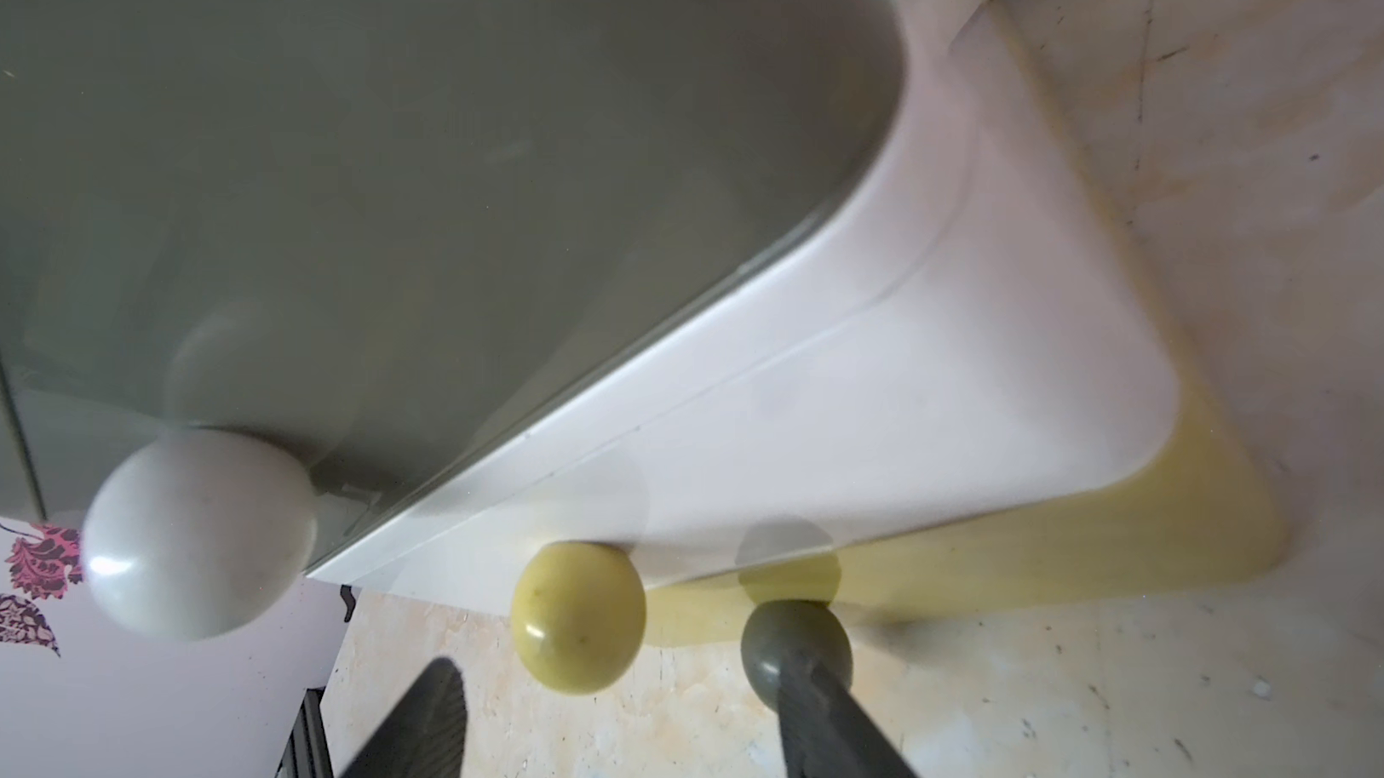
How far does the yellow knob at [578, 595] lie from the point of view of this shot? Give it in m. The camera is separated from the yellow knob at [578, 595] by 0.114 metres.
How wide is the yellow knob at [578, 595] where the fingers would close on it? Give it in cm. To fit around the yellow knob at [578, 595], the fingers should spread 2.7 centimetres.
